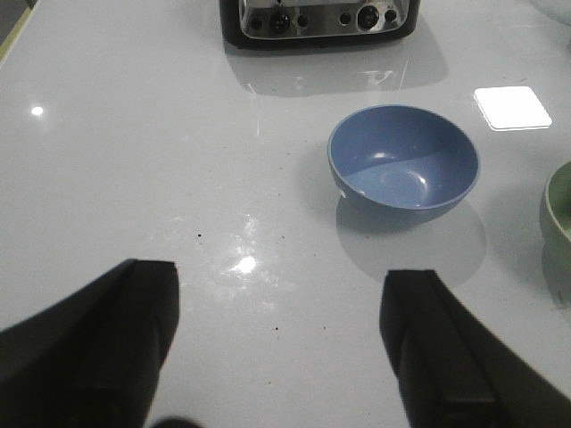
**Question:** Is the width of the blue bowl above 20 centimeters? Answer in JSON.
**Answer:** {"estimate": false}

**Question:** What's the distance to the blue bowl from the camera position? Report lengths in cm. No need to be exact. Answer in JSON.
**Answer:** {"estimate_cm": 45}

